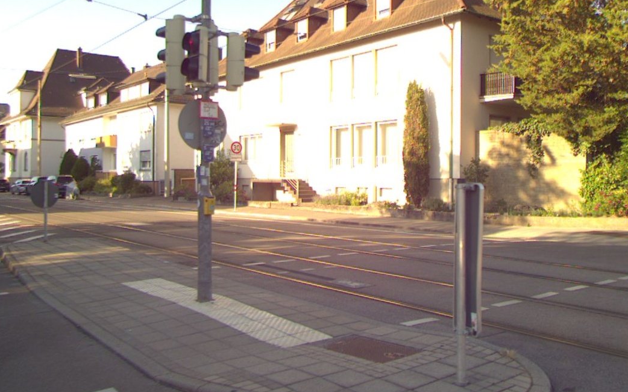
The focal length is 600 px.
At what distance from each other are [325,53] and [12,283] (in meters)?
22.4

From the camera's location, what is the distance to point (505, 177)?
22.3 meters

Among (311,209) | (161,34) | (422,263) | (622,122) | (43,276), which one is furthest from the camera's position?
(311,209)

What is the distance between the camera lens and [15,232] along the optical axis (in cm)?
1588

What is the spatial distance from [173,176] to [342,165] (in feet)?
60.7

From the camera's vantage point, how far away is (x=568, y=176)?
20373 mm

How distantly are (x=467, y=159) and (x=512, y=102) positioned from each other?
376 centimetres

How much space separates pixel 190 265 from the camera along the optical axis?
9794 millimetres

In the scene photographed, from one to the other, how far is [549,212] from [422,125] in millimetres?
6418

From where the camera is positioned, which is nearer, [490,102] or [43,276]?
[43,276]

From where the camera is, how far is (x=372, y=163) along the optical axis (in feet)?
86.9

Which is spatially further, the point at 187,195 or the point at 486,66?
the point at 187,195

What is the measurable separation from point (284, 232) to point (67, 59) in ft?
227

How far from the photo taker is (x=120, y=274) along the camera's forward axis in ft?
28.5

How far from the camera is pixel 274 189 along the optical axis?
107 ft

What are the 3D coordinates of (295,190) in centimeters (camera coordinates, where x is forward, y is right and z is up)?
(2897, -94, 25)

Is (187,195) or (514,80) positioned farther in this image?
(187,195)

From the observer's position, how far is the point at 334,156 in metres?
28.9

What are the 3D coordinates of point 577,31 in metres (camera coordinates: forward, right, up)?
(17.84, 7.91, 4.76)

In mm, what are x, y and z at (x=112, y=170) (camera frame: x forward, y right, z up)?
(51340, -17389, 2100)

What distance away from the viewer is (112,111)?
2060 inches

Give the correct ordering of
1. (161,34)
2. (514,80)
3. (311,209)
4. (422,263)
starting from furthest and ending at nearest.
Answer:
(311,209), (514,80), (422,263), (161,34)

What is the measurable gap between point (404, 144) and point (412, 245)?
1130 centimetres
